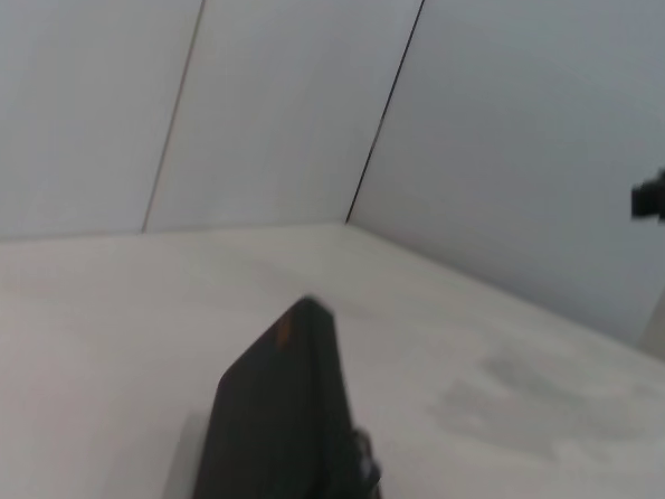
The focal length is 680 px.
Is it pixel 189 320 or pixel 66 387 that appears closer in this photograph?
pixel 66 387

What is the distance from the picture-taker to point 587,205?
83.4cm

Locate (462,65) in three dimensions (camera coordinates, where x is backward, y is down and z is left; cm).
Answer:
(-87.4, -23.4, -16.4)

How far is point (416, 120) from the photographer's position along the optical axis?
35.49 inches

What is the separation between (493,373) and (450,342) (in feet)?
0.16

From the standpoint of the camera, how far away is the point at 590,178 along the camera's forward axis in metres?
0.83

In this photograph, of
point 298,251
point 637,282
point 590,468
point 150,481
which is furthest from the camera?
point 637,282

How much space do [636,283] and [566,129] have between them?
0.663ft

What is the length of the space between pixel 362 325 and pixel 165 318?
0.584ft

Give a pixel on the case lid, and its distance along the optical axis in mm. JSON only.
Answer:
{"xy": [284, 423], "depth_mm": 234}

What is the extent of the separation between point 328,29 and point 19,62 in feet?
1.22

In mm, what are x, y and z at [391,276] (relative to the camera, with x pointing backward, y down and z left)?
(-738, 30, -64)

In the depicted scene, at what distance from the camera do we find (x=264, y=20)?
613 mm

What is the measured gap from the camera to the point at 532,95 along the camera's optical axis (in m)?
0.85

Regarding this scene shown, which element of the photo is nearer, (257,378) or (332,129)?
(257,378)

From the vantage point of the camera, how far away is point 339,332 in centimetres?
52.1

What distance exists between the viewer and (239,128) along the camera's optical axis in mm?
641

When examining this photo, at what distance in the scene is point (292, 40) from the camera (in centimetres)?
66.4
